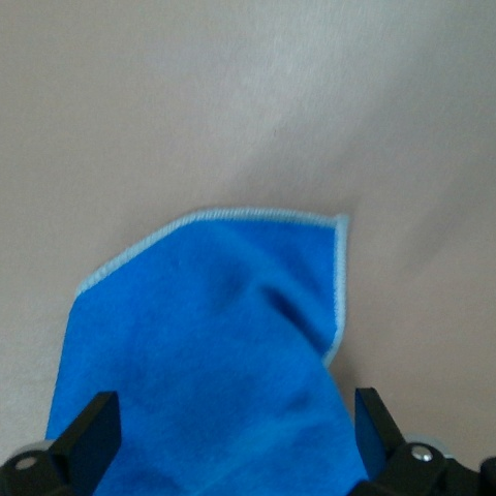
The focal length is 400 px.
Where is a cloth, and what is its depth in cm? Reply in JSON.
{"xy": [212, 324], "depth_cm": 21.5}
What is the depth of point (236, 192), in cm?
21.3
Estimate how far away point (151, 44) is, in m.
0.199
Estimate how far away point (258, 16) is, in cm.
19.7
